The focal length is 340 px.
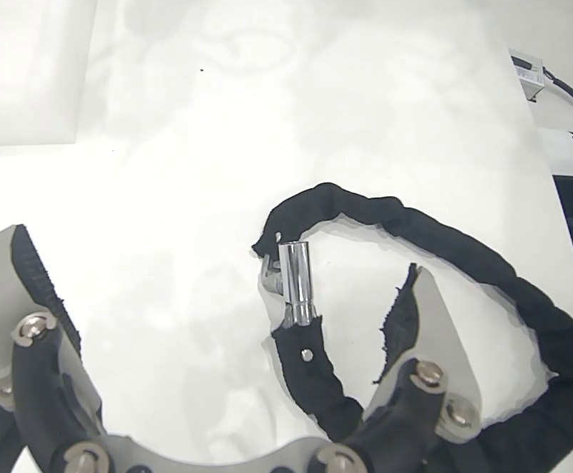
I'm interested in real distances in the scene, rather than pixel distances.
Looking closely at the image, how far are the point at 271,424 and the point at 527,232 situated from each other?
0.243 metres

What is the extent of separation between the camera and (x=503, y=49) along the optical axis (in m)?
0.377

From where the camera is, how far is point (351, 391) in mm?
223

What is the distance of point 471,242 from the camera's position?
259mm

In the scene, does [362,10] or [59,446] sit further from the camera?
[362,10]

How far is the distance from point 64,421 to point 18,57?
327mm

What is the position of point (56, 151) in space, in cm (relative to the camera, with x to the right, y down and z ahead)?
(-18.2, -6.9, 24.3)

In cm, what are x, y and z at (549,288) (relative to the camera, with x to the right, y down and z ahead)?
(19.1, 3.8, 28.1)

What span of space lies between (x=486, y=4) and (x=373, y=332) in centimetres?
38.9

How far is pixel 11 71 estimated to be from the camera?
24.4 cm

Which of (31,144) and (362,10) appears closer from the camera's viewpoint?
(31,144)

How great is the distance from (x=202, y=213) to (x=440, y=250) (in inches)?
6.69

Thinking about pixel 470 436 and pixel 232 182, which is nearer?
pixel 470 436

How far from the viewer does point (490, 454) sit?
0.213m

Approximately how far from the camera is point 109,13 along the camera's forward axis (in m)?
0.307

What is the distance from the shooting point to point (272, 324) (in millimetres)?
229

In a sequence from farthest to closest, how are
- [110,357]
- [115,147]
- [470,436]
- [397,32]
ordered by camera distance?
1. [397,32]
2. [115,147]
3. [110,357]
4. [470,436]

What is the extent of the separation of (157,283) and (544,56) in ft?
5.852

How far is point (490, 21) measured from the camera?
392 millimetres

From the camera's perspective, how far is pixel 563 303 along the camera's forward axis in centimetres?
27.9

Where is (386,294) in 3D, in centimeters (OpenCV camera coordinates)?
(6.8, 4.0, 25.4)

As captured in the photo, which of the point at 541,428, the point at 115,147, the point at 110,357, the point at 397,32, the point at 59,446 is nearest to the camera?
the point at 59,446

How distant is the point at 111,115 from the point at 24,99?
7.0cm
